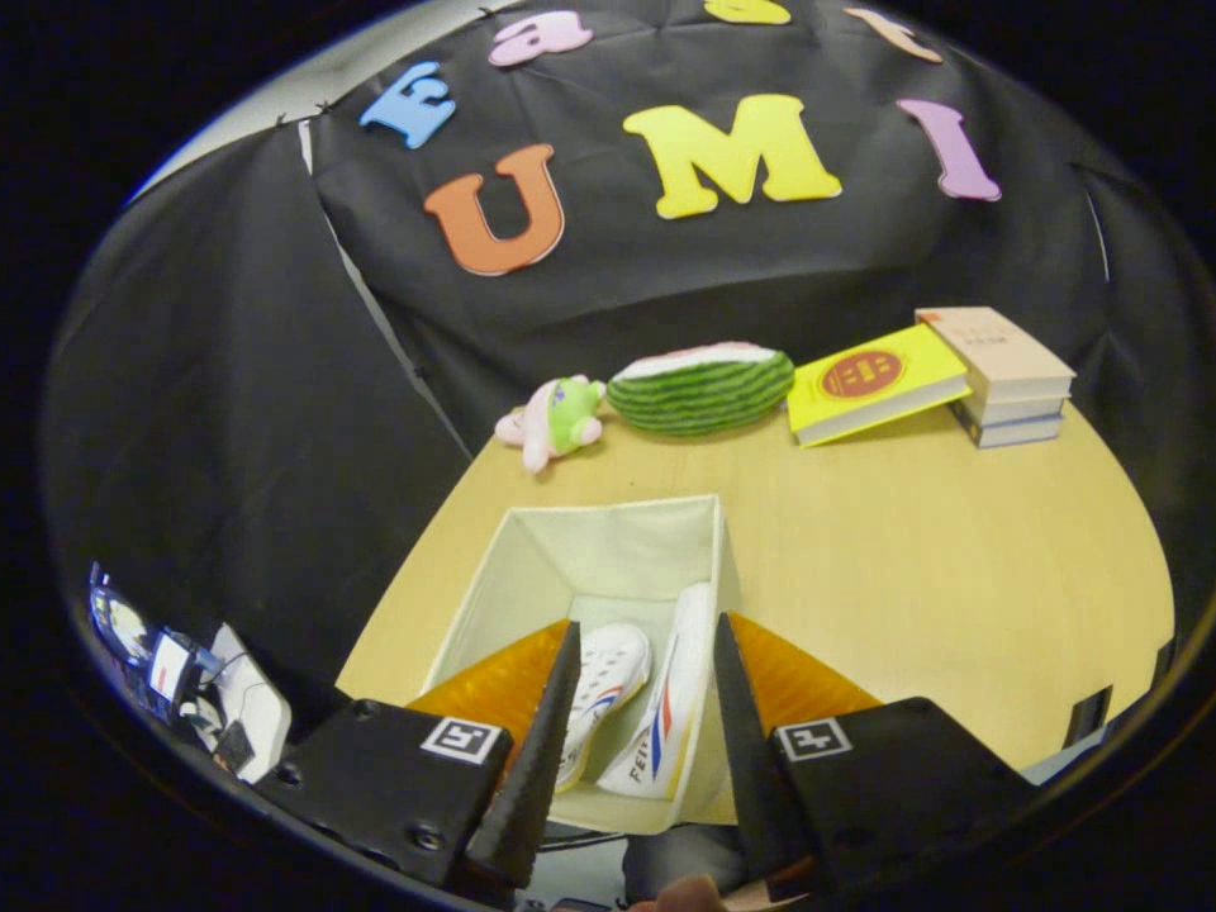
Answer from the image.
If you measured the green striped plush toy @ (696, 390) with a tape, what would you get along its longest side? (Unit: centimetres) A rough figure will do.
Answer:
~30cm
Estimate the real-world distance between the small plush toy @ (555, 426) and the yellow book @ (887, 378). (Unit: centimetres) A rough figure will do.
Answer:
~54cm
